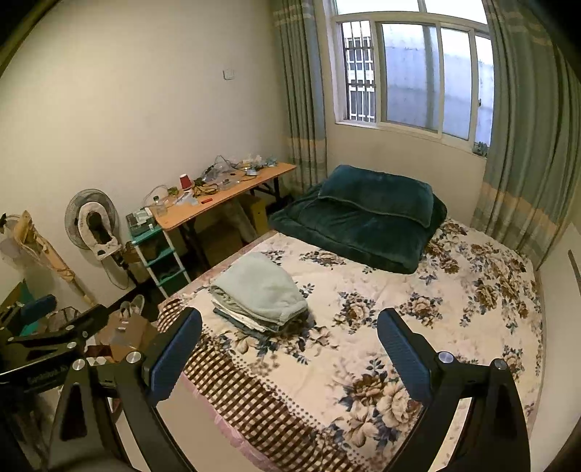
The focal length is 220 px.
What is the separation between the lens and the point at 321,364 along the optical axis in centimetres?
71.1

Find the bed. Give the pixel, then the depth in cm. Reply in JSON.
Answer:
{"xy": [454, 327], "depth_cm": 72.1}

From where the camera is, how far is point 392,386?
59.4 cm

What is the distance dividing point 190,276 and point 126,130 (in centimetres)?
129.1

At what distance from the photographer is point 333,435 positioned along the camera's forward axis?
1.640 feet

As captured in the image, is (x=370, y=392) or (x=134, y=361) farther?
(x=370, y=392)

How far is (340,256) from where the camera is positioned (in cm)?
113.9

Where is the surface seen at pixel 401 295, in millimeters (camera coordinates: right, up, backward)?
(509, -217, -903)

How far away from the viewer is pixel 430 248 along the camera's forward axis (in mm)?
1103

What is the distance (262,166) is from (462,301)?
1713 millimetres

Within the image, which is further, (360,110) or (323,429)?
(360,110)

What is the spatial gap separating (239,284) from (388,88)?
6.241ft

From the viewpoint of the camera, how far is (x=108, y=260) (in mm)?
1218

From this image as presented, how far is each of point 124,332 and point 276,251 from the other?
1163 millimetres

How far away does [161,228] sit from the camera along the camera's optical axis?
4.079 ft

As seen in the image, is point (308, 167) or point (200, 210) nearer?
point (200, 210)

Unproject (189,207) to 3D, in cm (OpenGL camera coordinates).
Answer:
(-64.7, 25.9, -135.5)

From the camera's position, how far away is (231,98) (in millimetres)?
1576
